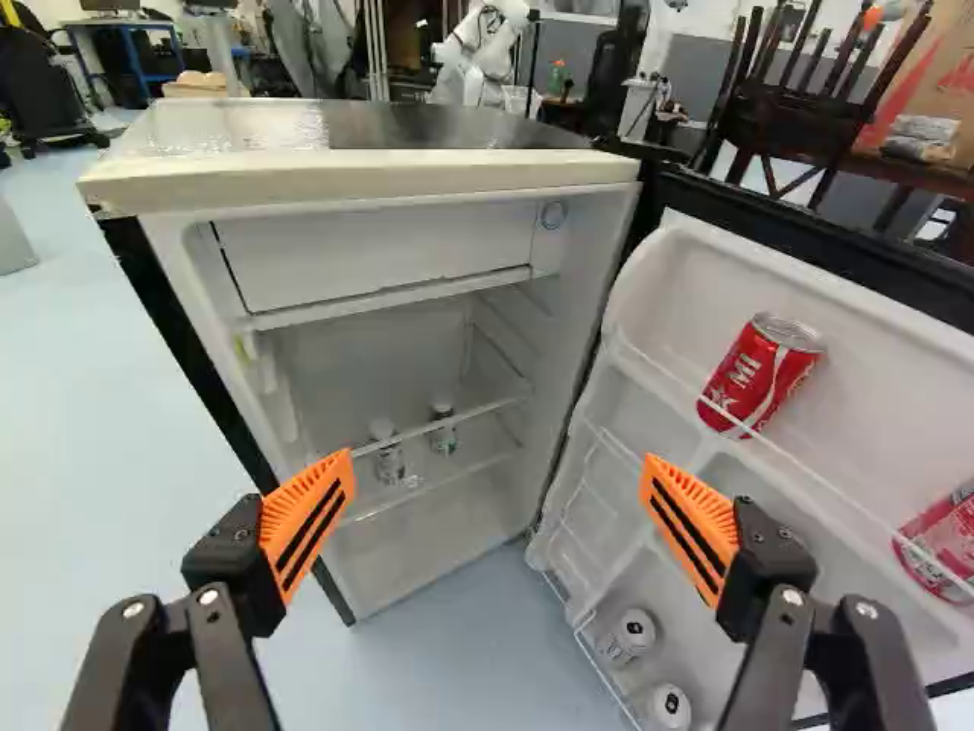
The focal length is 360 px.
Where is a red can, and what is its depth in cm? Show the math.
Pixel: (772, 357)
Edge pixels: (721, 431), (795, 322)
Size in pixels = √((795 - 721)² + (431 - 322)²) = 132 px
Physical size ≈ 10.8 cm
Distance = focal length · physical size / size in pixels = 360 · 10.8 / 132 = 29.5 cm
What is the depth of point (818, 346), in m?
0.275
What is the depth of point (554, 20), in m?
2.660
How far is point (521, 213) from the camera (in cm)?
44.4
